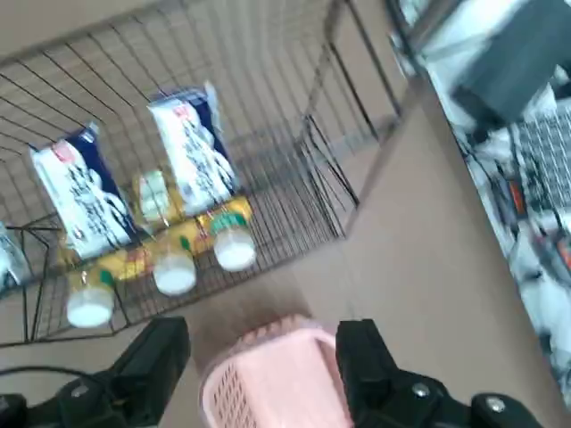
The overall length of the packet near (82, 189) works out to 3.2 inches.
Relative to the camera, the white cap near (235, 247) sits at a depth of 13.6 inches.
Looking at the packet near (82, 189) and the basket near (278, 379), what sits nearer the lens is the packet.
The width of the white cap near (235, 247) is 1.6 inches.
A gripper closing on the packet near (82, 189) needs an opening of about 1.6 inches.
